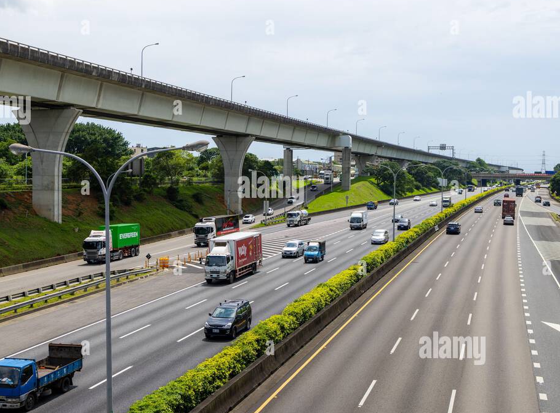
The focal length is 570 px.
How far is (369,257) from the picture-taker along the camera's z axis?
1923 inches

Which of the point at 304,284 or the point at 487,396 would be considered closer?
the point at 487,396

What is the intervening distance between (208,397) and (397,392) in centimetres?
758

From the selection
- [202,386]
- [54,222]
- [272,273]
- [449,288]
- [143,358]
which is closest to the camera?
[202,386]

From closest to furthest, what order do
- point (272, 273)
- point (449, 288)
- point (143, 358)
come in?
point (143, 358), point (449, 288), point (272, 273)

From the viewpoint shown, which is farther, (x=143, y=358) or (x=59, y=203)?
(x=59, y=203)

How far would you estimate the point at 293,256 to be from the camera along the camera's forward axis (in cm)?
6107

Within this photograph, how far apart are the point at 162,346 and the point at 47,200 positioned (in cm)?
3649

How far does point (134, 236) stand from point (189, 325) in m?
29.8

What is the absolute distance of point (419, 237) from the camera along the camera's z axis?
7061 cm

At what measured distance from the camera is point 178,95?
72204 millimetres

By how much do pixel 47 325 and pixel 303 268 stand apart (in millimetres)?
25945

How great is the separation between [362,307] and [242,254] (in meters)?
14.5

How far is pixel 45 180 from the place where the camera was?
5936 cm

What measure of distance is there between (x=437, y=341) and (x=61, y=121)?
4455cm

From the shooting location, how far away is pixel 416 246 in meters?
67.2

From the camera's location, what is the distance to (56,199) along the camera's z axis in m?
60.2

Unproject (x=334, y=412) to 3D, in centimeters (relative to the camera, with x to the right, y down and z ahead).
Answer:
(194, 731, 2016)

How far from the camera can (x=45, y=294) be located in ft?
132

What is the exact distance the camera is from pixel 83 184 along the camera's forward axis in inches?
2888

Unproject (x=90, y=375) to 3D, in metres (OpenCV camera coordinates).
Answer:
(-8.53, 7.57, 25.29)

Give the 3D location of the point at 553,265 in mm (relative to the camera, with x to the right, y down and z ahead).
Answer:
(26689, 5812, 55874)

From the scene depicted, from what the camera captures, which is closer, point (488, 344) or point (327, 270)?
point (488, 344)
